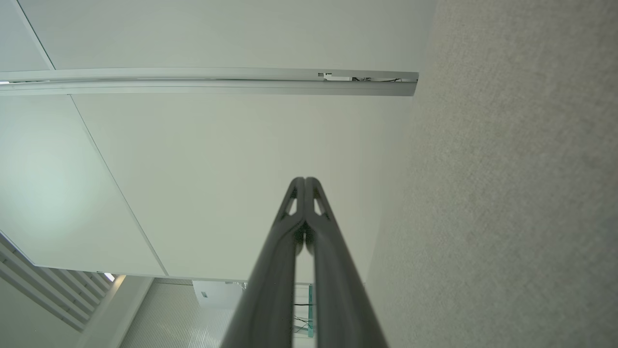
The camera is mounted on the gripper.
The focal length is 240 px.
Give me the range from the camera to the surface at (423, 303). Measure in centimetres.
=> Roughly 28.0 cm.
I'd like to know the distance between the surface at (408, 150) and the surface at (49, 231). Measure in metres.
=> Roughly 1.817 m.
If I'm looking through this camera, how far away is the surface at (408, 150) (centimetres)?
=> Roughly 35.4 cm.
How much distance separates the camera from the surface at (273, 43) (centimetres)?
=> Roughly 60.8 cm.
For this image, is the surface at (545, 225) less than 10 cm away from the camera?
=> Nope.
